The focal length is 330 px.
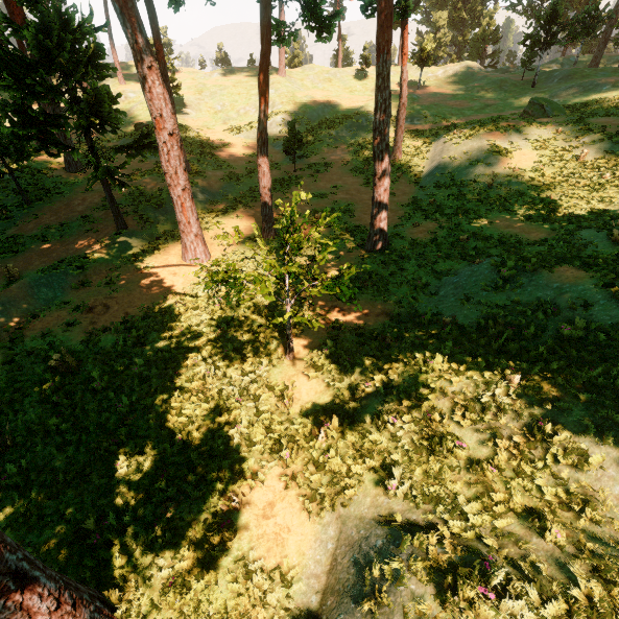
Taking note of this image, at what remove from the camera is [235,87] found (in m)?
40.8

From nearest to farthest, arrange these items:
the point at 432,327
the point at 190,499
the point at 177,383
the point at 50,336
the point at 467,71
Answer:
1. the point at 190,499
2. the point at 177,383
3. the point at 432,327
4. the point at 50,336
5. the point at 467,71

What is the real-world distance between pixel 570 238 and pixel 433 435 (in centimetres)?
1098

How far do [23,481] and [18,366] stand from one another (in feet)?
15.4

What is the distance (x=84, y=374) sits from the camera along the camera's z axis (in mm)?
11010

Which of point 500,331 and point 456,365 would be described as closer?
point 456,365

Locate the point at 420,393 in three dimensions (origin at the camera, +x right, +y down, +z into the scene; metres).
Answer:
(2.83, 2.13, 8.53)

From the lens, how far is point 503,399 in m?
7.41

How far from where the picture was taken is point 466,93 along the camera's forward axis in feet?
124

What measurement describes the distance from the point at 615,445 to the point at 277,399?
7621mm

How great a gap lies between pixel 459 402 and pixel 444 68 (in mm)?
55155

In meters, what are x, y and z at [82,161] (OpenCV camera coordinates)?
(-17.28, -11.32, 25.51)

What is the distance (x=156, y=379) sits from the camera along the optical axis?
10.8 metres

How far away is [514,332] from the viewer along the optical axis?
9.78 m

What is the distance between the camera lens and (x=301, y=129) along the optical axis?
33188 millimetres

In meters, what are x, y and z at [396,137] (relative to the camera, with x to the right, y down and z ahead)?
(6.56, -13.03, 25.21)

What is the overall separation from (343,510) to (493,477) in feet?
10.3

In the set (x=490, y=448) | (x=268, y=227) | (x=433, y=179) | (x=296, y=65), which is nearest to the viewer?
(x=490, y=448)

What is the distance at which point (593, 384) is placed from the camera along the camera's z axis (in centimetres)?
696

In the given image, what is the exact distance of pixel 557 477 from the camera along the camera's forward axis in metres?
6.22

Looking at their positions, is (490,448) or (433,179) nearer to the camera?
(490,448)

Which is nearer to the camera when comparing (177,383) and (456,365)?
(456,365)

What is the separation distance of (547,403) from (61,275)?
17939 mm
